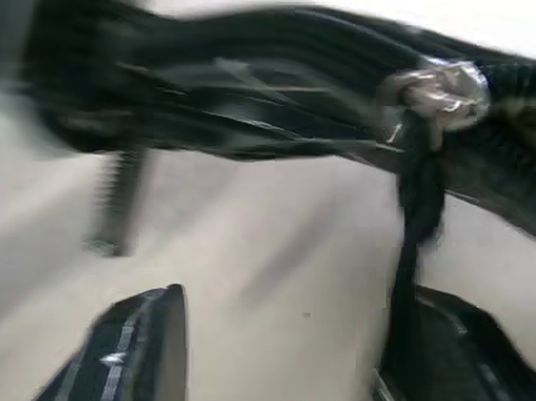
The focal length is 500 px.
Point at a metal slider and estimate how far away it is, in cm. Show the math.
Pixel: (440, 95)
Endpoints: (422, 66), (460, 129)
Apparent span = sqrt((460 - 422)^2 + (129 - 66)^2) = 74 px
Actual span ≈ 1.2 cm
Depth = focal length * actual span / apparent span = 500 * 1.2 / 74 = 8.1 cm
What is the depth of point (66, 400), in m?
0.064
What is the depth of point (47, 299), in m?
0.270
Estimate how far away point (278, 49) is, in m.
0.100
